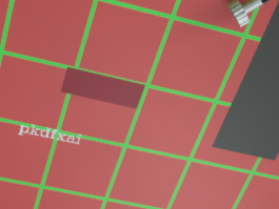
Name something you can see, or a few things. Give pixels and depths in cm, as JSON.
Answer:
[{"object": "bolt", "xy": [254, 3], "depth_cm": 24.1}]

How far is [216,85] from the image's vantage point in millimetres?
268

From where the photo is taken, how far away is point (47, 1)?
0.778ft

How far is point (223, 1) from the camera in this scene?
0.25 m

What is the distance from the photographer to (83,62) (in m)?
0.25

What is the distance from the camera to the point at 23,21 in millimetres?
240

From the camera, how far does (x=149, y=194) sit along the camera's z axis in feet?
0.97
